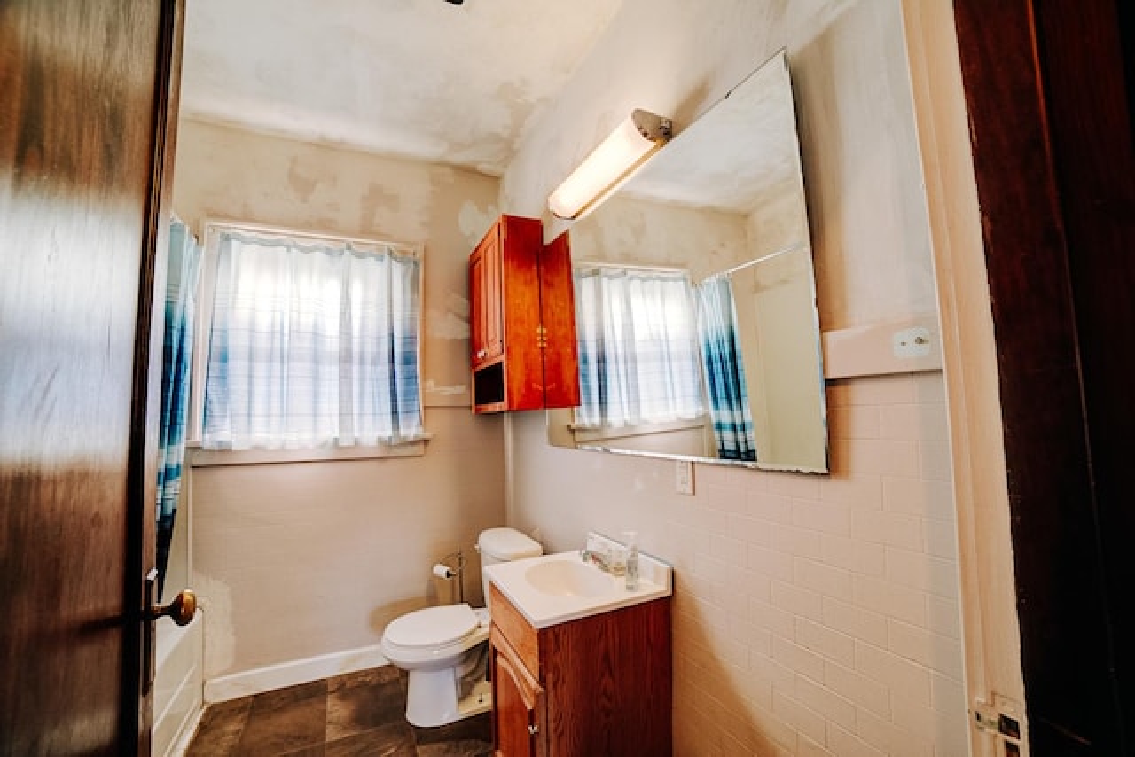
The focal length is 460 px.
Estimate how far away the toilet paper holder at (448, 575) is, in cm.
268.6
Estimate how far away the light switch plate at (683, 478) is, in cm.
141.5
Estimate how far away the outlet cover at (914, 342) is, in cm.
85.7
